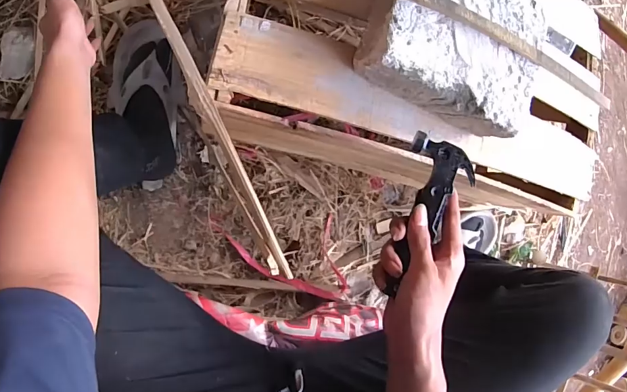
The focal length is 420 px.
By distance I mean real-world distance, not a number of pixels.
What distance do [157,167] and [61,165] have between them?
0.373 meters

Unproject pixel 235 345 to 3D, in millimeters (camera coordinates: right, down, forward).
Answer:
(-81, 159, 417)

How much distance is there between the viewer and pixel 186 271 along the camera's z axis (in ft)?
2.387

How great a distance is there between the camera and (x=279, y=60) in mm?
433

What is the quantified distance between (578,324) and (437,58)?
1.067 ft

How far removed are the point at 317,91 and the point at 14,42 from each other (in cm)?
56.9

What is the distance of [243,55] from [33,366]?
35.7 centimetres

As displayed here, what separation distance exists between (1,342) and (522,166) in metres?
0.599

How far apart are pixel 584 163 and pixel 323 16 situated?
0.561 meters

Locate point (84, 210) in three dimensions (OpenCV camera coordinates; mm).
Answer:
(-173, 10, 283)

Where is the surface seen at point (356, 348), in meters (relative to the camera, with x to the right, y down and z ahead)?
(0.053, 0.176, 0.458)

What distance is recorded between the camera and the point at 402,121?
47.7 centimetres

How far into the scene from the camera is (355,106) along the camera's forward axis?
456 millimetres

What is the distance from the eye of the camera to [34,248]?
231mm

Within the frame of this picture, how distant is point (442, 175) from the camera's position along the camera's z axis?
15.59 inches

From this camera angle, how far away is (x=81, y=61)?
348mm

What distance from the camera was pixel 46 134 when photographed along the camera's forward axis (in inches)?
11.02

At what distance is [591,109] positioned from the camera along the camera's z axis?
55.9cm
